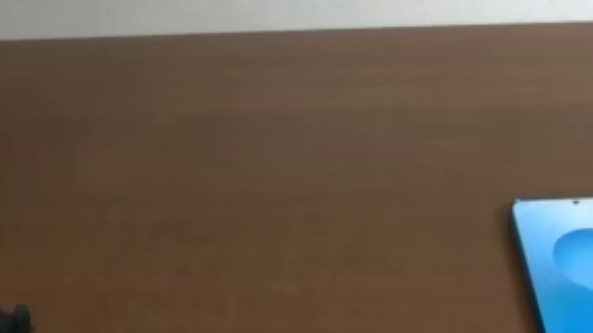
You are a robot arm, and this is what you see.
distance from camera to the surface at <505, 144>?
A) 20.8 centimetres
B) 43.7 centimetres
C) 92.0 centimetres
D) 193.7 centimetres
B) 43.7 centimetres

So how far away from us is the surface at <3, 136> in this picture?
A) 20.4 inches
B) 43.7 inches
A) 20.4 inches

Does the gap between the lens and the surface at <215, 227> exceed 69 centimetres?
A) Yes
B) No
B) No

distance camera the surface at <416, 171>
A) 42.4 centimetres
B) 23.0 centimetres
A) 42.4 centimetres

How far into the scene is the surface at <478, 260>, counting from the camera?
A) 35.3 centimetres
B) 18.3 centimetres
A) 35.3 centimetres

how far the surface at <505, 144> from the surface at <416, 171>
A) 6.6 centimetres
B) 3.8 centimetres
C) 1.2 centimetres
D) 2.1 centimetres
A) 6.6 centimetres

